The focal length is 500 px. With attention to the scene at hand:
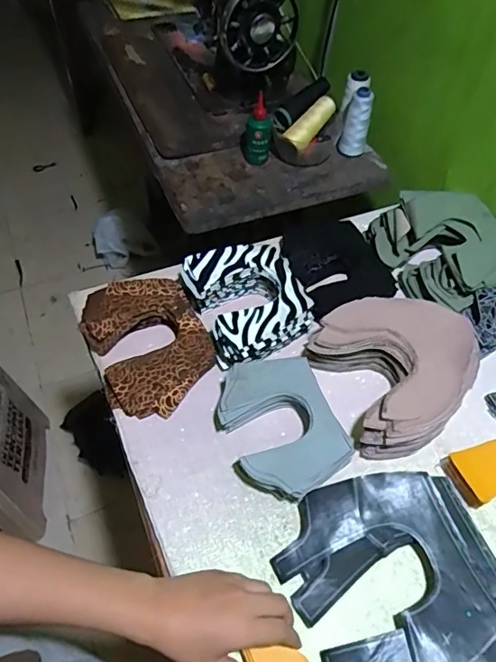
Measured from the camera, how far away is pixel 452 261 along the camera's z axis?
2.110 feet

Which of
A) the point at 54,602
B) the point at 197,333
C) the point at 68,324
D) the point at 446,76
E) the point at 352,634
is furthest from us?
the point at 68,324

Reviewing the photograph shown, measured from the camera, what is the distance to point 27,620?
0.355 metres

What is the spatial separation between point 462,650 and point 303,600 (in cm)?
13.9

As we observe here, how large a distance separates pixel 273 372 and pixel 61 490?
0.879 meters

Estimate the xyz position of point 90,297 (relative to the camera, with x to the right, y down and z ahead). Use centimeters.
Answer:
(-20.7, -4.4, 66.2)

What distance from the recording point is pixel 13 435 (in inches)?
43.01

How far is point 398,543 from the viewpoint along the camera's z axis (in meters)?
0.494

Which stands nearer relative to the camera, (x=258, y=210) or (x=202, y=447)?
(x=202, y=447)

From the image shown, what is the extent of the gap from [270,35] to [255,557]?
2.550 ft

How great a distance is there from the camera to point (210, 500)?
21.09 inches

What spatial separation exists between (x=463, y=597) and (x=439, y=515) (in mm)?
72

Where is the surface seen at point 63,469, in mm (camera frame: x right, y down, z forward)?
(-463, 347, 1266)

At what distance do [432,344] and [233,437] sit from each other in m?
0.256

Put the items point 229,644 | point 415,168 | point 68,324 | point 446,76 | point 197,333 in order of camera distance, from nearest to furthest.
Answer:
point 229,644 → point 197,333 → point 446,76 → point 415,168 → point 68,324

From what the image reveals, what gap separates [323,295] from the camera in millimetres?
676

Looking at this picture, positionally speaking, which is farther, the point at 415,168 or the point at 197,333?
the point at 415,168

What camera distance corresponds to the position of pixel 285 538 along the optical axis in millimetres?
510

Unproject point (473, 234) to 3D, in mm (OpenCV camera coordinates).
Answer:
(309, -131, 689)

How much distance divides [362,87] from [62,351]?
42.50 inches

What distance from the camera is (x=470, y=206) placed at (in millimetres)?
704

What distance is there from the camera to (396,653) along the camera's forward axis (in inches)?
17.21

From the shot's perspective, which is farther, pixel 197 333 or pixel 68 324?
pixel 68 324
